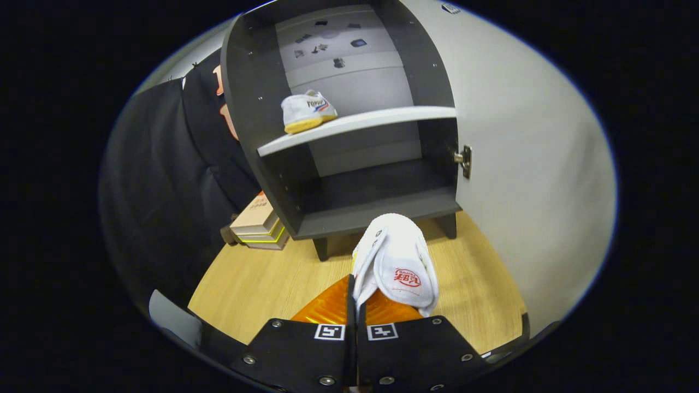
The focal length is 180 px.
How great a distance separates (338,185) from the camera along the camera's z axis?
50.1 cm

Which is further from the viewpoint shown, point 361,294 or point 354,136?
point 354,136

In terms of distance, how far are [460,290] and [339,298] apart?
28.2cm

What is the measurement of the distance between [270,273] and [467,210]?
0.495 metres

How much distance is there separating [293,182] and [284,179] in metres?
0.037

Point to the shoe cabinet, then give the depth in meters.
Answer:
(377, 210), 0.355 meters

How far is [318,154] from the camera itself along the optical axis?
0.528 meters

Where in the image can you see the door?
[519,164]

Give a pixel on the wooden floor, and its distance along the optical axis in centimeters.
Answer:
(256,284), 38.5 centimeters

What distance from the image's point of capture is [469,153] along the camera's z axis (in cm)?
21.2

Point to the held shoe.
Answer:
(396,267)

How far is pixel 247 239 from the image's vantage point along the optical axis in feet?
1.625

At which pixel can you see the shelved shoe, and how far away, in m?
(306, 111), 0.233 m

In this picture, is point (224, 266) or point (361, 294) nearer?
point (361, 294)

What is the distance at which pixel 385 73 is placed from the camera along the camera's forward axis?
0.370m

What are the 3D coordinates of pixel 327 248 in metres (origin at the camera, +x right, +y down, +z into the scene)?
(-0.070, 0.138, 0.459)

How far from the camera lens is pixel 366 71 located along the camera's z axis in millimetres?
369

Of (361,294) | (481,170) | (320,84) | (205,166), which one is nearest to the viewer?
(361,294)

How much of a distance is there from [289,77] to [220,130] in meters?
0.553

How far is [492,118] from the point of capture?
0.131m

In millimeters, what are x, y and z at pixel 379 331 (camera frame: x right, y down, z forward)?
(12, 67, 61)

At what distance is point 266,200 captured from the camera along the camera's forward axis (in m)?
0.573
